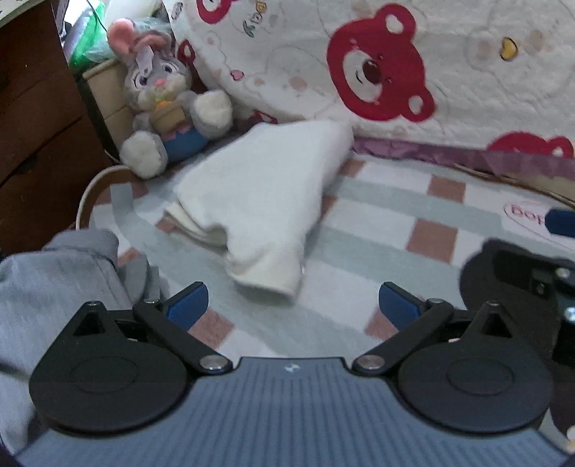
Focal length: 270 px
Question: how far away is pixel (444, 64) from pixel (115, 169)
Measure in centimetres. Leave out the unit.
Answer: 70.7

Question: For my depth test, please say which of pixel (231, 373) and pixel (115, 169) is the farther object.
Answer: pixel (115, 169)

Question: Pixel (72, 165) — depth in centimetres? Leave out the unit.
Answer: 42.2

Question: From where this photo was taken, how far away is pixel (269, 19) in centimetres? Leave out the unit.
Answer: 49.2

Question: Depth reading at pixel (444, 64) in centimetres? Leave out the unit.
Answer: 35.4

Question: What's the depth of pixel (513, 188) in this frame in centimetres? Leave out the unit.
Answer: 37.8

